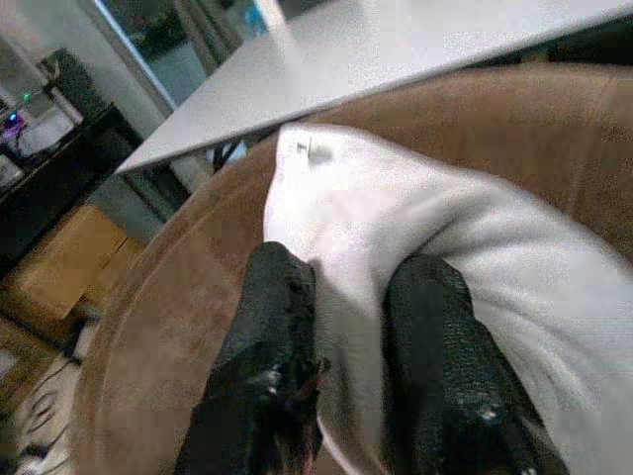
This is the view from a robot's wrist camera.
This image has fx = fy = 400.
[request] does the camera sit more than 40 centimeters from point column 185, row 333
[reply] yes
[request] Work out how much farther point column 337, row 119 lies from the camera than point column 279, row 305 does.
[reply] around 43.0 centimeters
[request] Estimate how far from the lens point column 581, row 281 is.
[reply] around 8.8 centimeters
[request] From the camera's point of view, which is nearer: point column 94, row 375 or point column 617, row 86?
[reply] point column 617, row 86
[request] How far is point column 548, row 302 from where the picture was taken?
[reply] around 9.1 centimeters
[request] Can you estimate how far point column 185, row 333 is from point column 581, row 281?
[reply] around 49.3 centimeters
